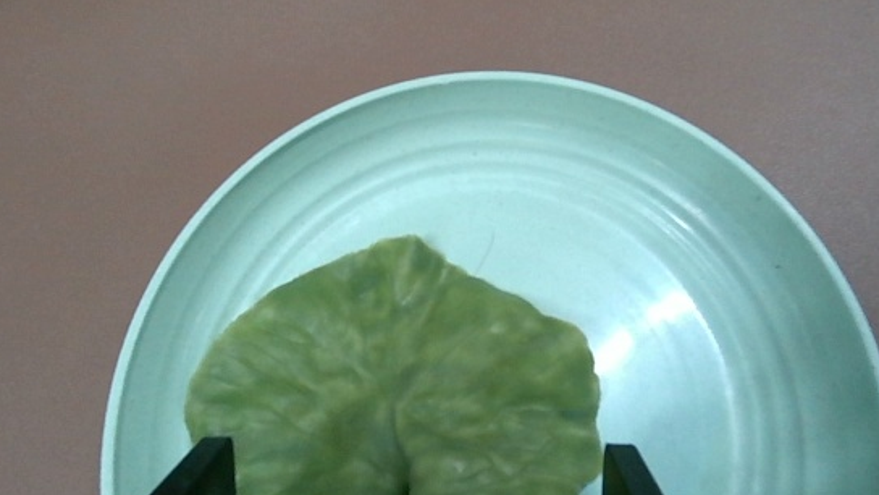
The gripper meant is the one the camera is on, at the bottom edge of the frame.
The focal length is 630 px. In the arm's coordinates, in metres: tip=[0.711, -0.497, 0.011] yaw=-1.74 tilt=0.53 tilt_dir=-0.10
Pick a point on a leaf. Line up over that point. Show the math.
Leaf: at (406, 440)
Going straight down, the gripper lands at: (419, 473)
Offset right in the image ≈ -0.003 m
Offset up in the image ≈ 0.008 m
Image right, in the arm's axes = (cos(yaw), sin(yaw)) = (cos(-1.74), sin(-1.74)) = (-0.168, -0.986)
Image up, in the arm's axes = (-sin(yaw), cos(yaw)) = (0.986, -0.168)
Move = offset right · image right + offset up · image up = -0.003 · (-0.168, -0.986) + 0.008 · (0.986, -0.168) = (0.008, 0.002) m
New position = tip + move = (0.711, -0.497) + (0.008, 0.002) = (0.719, -0.495) m
Distance to move = √(0.008² + 0.002²) = 0.008 m
Lined up already (within 0.02 m)? 0.008 < 0.02, so yes
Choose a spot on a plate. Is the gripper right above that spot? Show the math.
Plate: at (745, 280)
Going straight down, the gripper lands at: (419, 473)
Offset right in the image ≈ 0.093 m
Offset up in the image ≈ 0.049 m
Image right, in the arm's axes = (cos(yaw), sin(yaw)) = (cos(-1.74), sin(-1.74)) = (-0.168, -0.986)
Image up, in the arm's axes = (-sin(yaw), cos(yaw)) = (0.986, -0.168)
Move = offset right · image right + offset up · image up = 0.093 · (-0.168, -0.986) + 0.049 · (0.986, -0.168) = (0.033, -0.100) m
New position = tip + move = (0.711, -0.497) + (0.033, -0.100) = (0.744, -0.597) m
Distance to move = √(0.033² + (-0.100)²) = 0.105 m
Lined up (within 0.02 m)? 0.105 ≥ 0.02, so no
